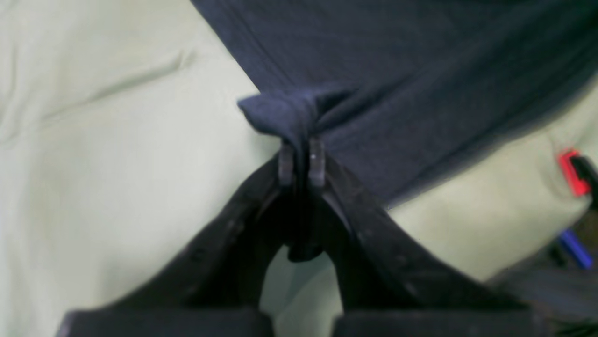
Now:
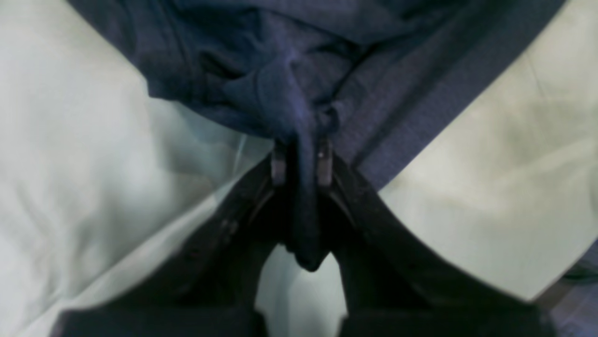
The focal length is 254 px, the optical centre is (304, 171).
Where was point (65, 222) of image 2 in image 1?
[21, 94]
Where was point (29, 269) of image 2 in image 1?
out of view
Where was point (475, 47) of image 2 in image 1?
[397, 25]
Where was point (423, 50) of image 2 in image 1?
[352, 17]
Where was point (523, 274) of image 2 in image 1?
[458, 255]
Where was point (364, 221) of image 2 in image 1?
on the gripper
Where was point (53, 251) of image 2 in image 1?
out of view
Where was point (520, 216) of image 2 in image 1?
[451, 187]
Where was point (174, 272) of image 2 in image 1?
on the gripper
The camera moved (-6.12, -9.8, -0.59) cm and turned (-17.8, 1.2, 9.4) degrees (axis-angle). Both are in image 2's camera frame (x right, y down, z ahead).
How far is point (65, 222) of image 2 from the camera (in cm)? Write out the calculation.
Match in image 1: (21, 94)
Lens distortion: too large to triangulate
Estimated depth ≈ 14.9 cm
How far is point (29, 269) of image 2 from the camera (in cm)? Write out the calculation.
Match in image 1: out of view, so can't triangulate
Estimated depth ≈ 15.1 cm
